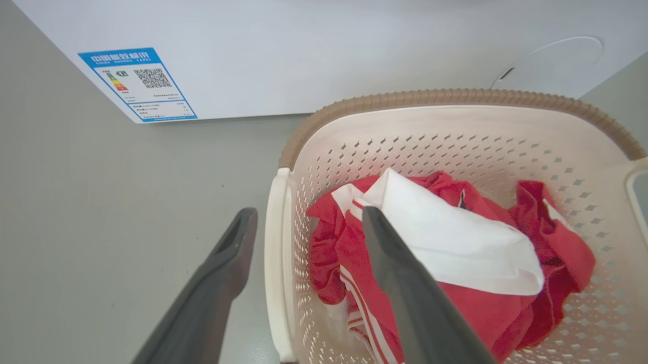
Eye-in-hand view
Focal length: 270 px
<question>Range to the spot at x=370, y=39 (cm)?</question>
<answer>23.1 cm, roughly.</answer>
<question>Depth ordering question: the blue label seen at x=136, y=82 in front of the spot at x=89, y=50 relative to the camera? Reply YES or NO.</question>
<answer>NO.</answer>
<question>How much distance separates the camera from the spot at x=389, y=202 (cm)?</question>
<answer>22.5 cm.</answer>
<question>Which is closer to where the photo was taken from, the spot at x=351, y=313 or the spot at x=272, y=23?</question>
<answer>The spot at x=272, y=23 is the nearer one.</answer>
